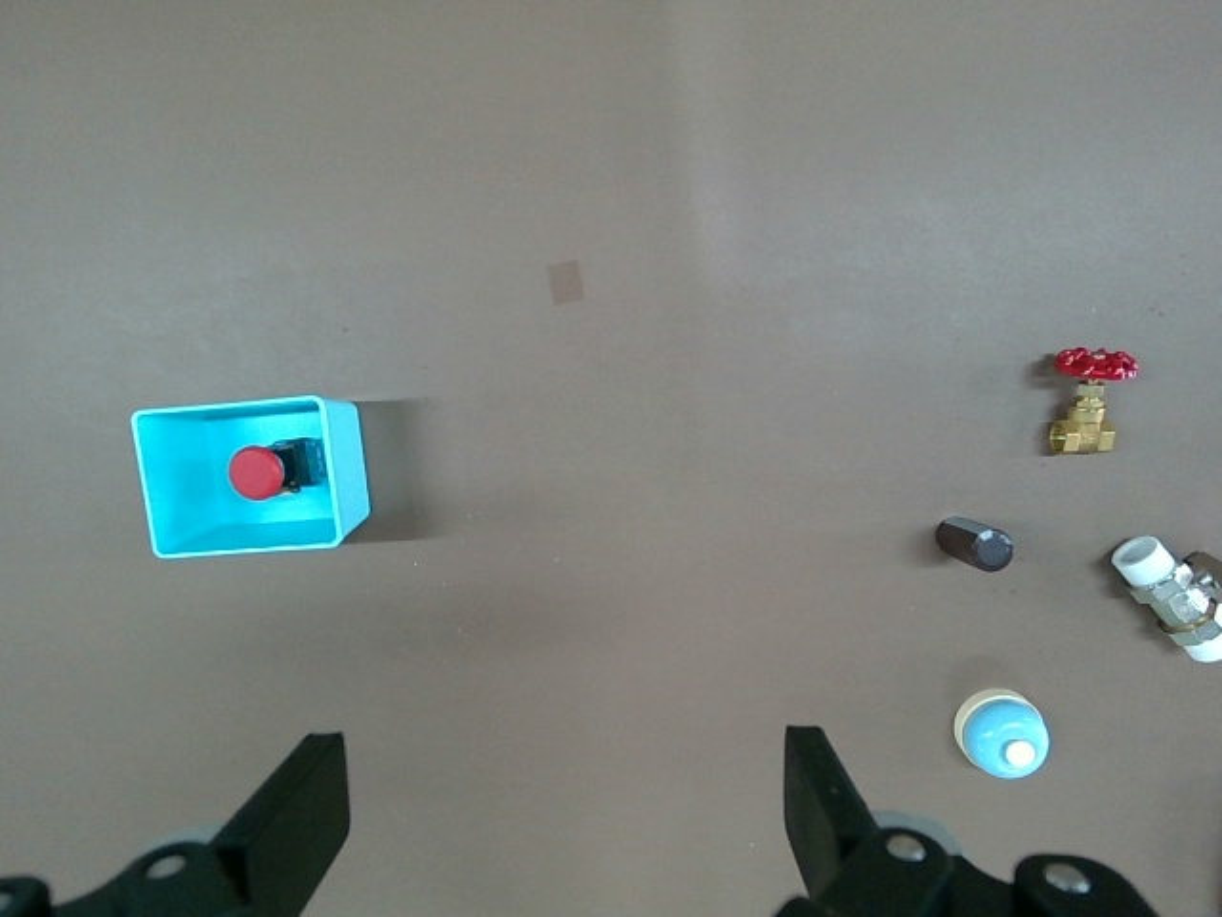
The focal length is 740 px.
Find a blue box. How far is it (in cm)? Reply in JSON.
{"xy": [201, 516], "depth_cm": 57.3}
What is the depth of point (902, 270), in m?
0.53
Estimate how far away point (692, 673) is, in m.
0.59
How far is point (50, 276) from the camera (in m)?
0.58
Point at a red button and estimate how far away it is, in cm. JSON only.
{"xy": [256, 469], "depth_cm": 51.1}
